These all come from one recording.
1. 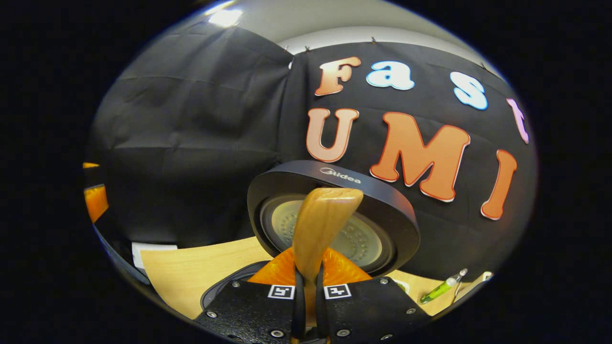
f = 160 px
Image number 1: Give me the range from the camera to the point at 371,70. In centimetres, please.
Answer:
about 51.3 centimeters
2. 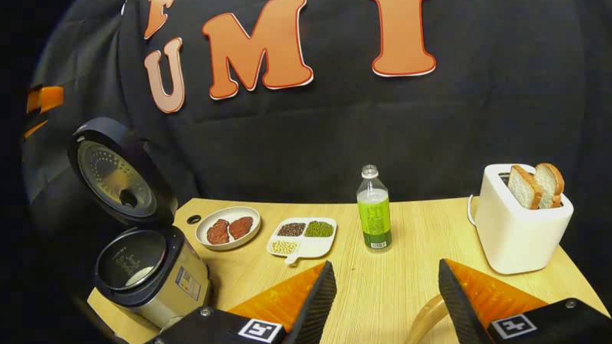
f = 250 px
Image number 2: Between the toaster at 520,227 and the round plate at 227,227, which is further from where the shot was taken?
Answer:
the round plate
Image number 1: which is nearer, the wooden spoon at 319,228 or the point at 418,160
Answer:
the wooden spoon at 319,228
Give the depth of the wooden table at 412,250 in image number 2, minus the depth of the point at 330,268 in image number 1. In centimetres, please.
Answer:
35.4 centimeters
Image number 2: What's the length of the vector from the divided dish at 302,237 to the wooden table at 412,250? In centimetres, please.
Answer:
about 24.9 centimeters
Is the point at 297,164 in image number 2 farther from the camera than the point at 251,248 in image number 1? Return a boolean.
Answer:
true
